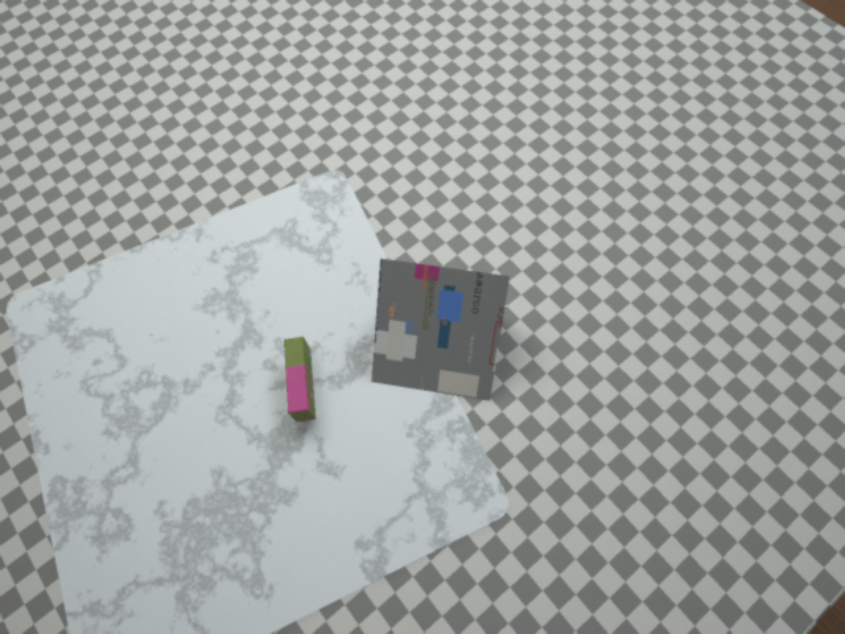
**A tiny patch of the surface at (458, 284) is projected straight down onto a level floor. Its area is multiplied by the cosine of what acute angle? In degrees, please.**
45

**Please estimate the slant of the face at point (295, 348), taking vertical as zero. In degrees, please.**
90

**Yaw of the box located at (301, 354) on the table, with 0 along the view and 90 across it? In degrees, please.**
4

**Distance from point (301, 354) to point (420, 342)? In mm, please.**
88

